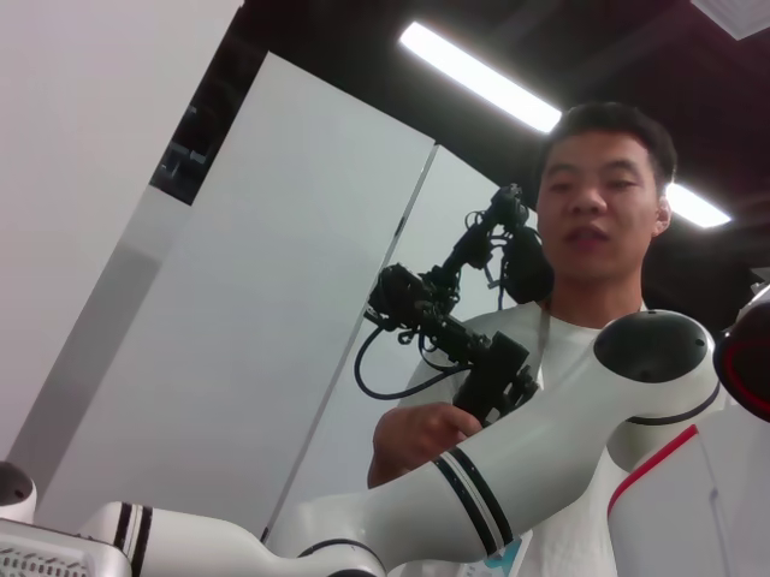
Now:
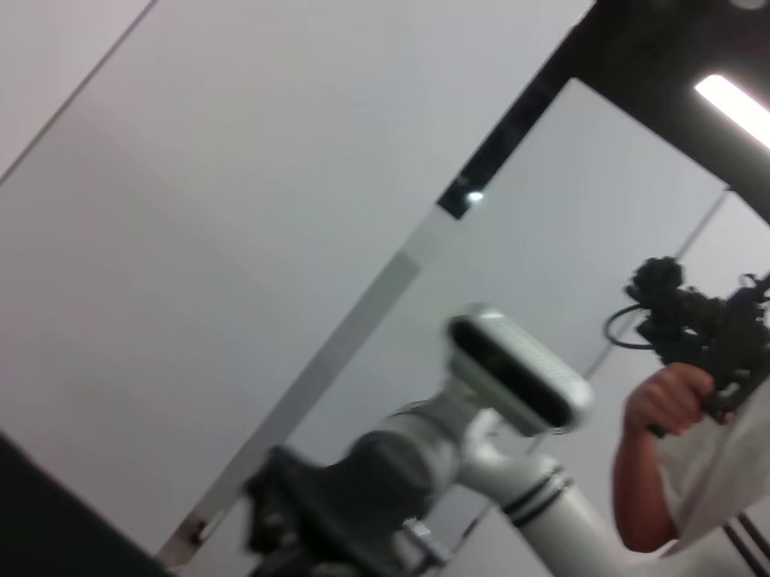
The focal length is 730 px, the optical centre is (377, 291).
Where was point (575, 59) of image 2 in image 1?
[281, 22]
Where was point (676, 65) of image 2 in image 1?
[376, 18]
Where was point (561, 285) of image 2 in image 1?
[302, 269]
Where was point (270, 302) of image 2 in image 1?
out of view
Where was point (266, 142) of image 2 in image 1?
out of view
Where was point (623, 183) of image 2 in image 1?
[340, 154]
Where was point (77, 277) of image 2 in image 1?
out of view
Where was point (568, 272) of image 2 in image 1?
[306, 254]
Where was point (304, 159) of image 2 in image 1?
out of view
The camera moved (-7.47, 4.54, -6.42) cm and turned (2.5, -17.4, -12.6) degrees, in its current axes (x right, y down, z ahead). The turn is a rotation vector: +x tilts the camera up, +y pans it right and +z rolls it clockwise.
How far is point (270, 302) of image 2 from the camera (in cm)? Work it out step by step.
Match in image 1: out of view, so can't triangulate
Estimated depth ≈ 85.2 cm
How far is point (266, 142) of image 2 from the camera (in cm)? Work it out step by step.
Match in image 1: out of view, so can't triangulate
Estimated depth ≈ 85.2 cm
